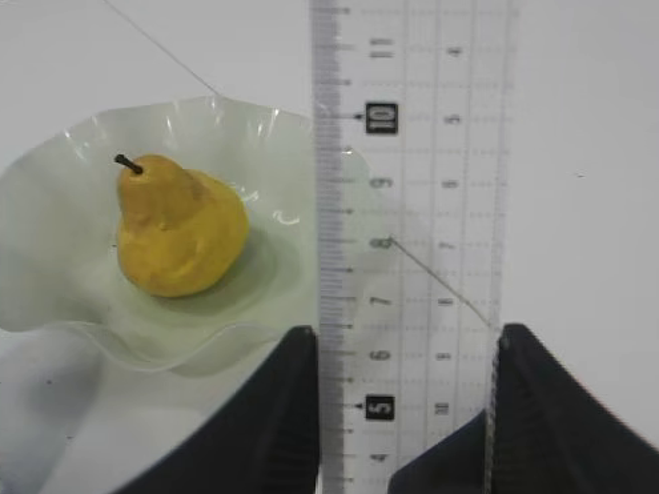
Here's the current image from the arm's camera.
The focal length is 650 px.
Operator: Tell me how much farther the gripper must advance to line up with the white ruler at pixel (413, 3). Reply in plain English.
Robot: The approach-axis offset between the TCP and the white ruler is 0.007 meters.
Operator: The white ruler sideways from the fingers: how far? Reply in plain English.
Robot: The off-center distance of the white ruler from the gripper centerline is 0.002 meters right.
Operator: how much up/down does the arm need to go, in the gripper's frame, to face the white ruler straight on
Reply in plain English.
Robot: The up/down offset of the white ruler from the tool axis, in the tool frame, is 0.060 meters up.
